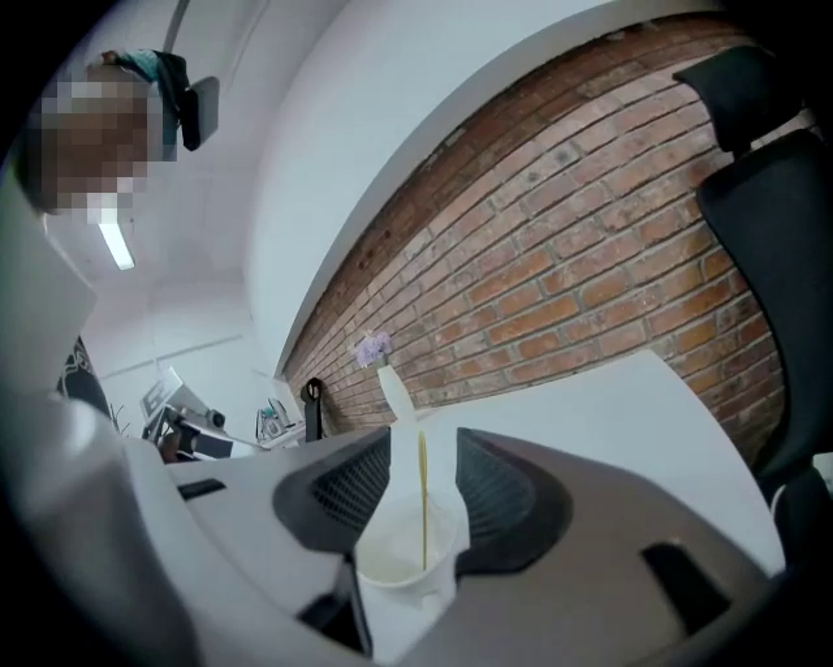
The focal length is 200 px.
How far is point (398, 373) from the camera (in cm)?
79.6
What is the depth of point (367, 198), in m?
0.52
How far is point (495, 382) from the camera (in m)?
0.54
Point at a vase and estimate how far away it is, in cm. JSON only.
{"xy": [395, 390], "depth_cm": 64.3}
